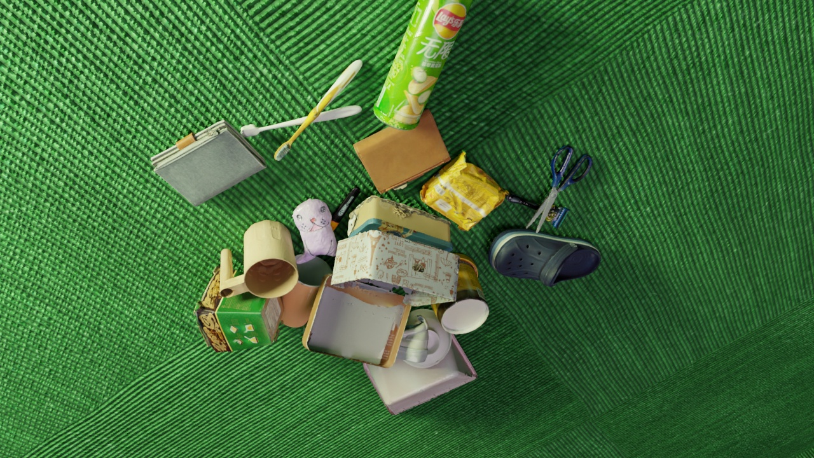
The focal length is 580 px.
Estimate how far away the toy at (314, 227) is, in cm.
96.3
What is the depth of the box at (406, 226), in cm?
99.2
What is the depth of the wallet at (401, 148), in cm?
92.8
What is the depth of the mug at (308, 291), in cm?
103.1
